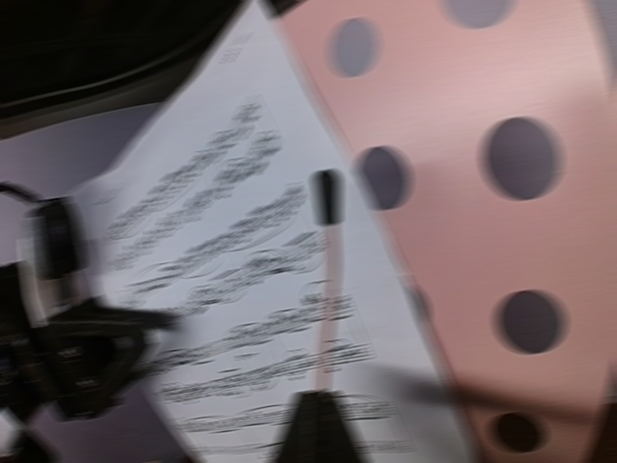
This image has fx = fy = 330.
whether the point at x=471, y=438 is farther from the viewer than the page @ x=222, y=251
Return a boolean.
false
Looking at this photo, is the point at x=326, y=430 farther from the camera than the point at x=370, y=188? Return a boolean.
false
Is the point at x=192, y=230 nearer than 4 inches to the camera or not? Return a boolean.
false
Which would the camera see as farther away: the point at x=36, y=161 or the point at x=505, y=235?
point at x=36, y=161
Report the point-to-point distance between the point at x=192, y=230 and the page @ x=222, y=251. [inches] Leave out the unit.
0.9
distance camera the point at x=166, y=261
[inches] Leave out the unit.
6.6
